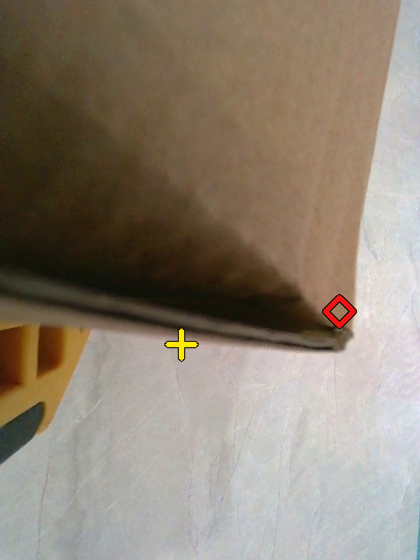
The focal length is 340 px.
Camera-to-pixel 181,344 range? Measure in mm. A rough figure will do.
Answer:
191
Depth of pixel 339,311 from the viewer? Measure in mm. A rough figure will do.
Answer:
271
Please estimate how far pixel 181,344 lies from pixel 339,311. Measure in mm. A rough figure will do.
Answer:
144
